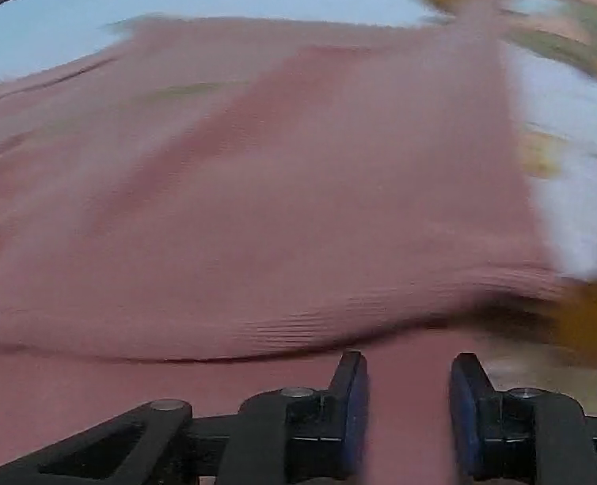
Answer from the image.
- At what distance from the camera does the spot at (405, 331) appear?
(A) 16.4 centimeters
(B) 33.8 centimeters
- A
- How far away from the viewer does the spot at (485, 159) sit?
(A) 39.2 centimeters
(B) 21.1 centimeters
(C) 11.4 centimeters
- B
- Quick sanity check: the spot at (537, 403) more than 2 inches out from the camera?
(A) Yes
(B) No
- A
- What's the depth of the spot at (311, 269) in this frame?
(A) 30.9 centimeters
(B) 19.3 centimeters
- B
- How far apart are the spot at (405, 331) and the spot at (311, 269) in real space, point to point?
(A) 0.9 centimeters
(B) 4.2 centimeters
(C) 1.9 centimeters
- B
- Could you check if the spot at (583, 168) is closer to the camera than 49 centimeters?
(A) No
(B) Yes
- B
